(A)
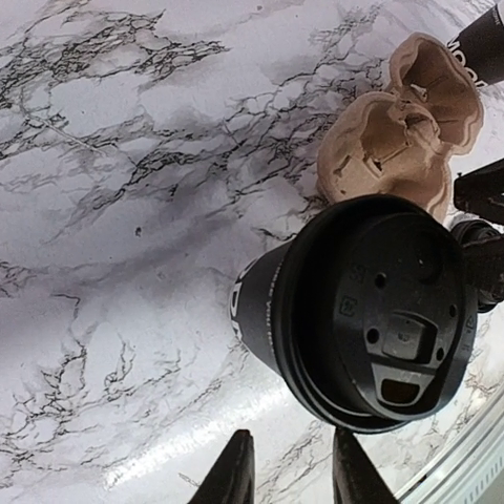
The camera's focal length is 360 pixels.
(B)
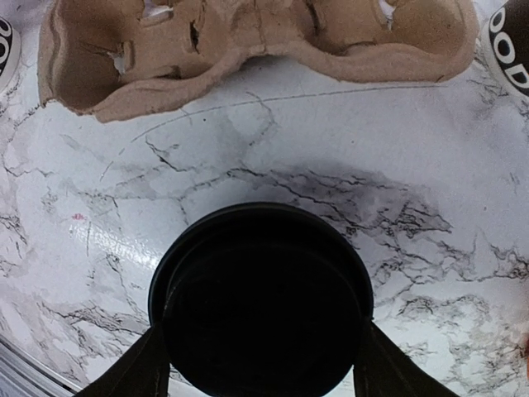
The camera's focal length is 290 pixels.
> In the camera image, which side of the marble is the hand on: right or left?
Left
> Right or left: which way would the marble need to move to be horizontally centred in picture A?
Right
